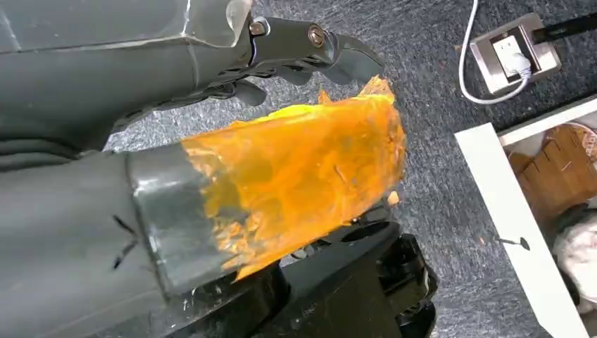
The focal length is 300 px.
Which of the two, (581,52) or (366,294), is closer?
(366,294)

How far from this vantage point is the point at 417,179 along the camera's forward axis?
60.6cm

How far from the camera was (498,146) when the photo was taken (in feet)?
1.43

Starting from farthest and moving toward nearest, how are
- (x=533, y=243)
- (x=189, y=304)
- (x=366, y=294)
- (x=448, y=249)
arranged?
(x=448, y=249) > (x=533, y=243) > (x=366, y=294) > (x=189, y=304)

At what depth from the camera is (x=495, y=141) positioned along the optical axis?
437 mm

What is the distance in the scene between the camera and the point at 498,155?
447 millimetres

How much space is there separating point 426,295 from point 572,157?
496 millimetres

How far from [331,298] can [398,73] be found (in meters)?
0.55

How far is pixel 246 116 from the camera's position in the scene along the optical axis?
695mm

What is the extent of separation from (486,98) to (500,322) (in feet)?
1.44

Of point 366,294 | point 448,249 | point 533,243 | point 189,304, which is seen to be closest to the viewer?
point 189,304

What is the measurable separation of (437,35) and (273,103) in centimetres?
35.9

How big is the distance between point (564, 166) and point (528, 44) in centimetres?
22.7

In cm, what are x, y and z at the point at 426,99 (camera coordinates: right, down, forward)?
(24.3, -14.0, 59.3)

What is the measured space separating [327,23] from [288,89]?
0.524ft

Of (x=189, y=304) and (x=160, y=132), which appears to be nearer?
(x=189, y=304)

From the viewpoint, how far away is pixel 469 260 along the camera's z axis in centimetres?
59.2

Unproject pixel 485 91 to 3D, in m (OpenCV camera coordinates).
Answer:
(0.344, -0.149, 0.566)

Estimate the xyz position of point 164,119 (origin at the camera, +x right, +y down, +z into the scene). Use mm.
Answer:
(-348, -128, 751)

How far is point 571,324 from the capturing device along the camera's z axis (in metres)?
0.45

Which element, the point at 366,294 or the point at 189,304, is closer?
the point at 189,304

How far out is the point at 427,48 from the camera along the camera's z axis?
58.9 cm

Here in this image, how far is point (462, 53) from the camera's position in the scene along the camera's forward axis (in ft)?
1.87
